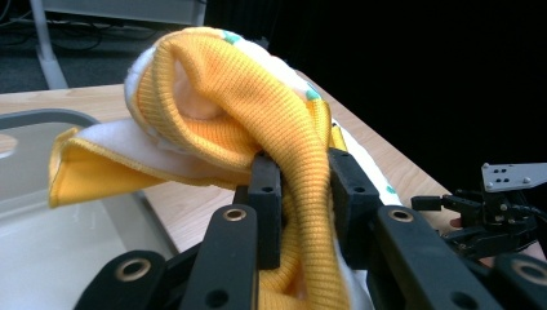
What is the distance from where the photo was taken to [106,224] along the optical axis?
0.257 metres

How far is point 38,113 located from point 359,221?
257mm

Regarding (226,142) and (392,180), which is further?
(392,180)

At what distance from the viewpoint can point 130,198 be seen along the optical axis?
0.684ft

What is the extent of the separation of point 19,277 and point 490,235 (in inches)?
17.77

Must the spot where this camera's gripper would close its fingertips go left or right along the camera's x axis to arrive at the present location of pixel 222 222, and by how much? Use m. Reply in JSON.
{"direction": "left", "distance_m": 0.022}

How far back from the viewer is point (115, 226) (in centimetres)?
25.4

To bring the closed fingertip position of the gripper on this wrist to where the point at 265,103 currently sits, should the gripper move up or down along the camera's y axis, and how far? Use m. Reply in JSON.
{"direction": "up", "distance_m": 0.024}

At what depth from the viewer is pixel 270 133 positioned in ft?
0.304

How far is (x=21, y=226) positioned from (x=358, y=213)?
0.928 feet

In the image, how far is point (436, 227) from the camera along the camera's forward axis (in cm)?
41.3

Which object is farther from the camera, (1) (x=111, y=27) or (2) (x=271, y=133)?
(1) (x=111, y=27)

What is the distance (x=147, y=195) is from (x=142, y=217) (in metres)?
0.107

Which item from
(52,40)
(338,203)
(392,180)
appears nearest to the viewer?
(338,203)

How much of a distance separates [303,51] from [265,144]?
134.4 centimetres

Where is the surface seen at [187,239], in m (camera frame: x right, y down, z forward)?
(-0.086, 0.084, 0.279)

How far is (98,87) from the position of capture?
39.3cm

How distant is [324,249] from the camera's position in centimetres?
7.9

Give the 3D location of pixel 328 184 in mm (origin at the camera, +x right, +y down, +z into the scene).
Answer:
(17, 9, 88)

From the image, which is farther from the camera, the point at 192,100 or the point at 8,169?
the point at 8,169

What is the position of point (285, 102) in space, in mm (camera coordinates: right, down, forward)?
(4, -17, 92)

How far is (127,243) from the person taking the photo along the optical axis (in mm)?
240

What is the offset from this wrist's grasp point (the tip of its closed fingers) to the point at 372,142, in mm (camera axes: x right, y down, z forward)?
(179, -32, 424)

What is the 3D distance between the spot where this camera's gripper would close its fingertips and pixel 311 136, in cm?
2.6

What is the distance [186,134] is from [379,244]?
6.7 cm

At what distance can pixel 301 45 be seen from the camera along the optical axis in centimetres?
134.5

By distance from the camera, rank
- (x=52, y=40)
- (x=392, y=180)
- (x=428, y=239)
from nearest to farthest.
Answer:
1. (x=428, y=239)
2. (x=392, y=180)
3. (x=52, y=40)
